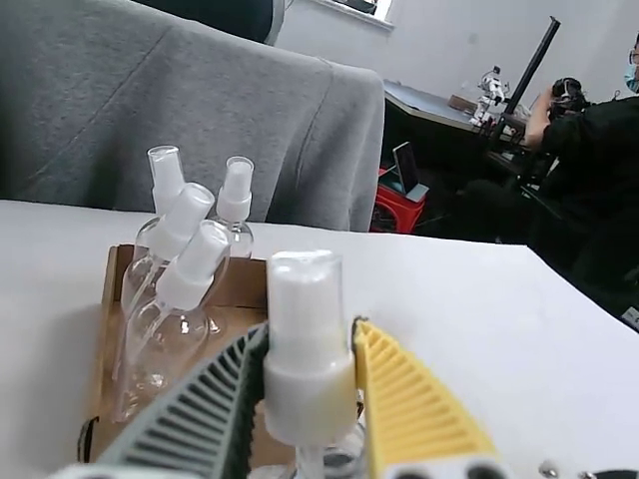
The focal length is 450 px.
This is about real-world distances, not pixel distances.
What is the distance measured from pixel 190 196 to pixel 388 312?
0.259 m

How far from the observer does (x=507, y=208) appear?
1.423 m

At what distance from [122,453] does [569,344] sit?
50.6cm

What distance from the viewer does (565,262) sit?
1.287 metres

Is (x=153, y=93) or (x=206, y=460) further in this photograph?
(x=153, y=93)

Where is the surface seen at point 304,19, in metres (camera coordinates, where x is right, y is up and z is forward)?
(-0.086, 1.161, 2.369)

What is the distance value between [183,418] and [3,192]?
0.474m

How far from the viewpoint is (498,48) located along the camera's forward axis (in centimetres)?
272.2

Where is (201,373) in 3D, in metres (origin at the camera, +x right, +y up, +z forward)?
(-0.025, -0.028, 0.097)

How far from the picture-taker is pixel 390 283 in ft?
1.608

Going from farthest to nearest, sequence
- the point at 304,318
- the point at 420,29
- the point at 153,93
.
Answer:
1. the point at 420,29
2. the point at 153,93
3. the point at 304,318

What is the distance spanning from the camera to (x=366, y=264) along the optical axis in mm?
511

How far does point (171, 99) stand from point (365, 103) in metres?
0.222

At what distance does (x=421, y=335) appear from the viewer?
426mm

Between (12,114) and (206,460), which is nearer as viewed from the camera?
(206,460)

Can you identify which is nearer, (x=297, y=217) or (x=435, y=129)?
(x=297, y=217)

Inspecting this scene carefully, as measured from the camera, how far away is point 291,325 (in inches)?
4.11

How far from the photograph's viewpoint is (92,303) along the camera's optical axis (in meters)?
0.349

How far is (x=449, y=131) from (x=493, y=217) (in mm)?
540

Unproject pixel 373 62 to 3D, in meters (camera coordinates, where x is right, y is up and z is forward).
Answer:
(0.306, 1.024, 2.588)

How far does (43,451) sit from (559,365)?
43.3cm

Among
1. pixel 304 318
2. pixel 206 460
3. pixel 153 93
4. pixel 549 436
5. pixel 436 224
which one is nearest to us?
pixel 206 460

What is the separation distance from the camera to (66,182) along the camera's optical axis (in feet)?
1.532
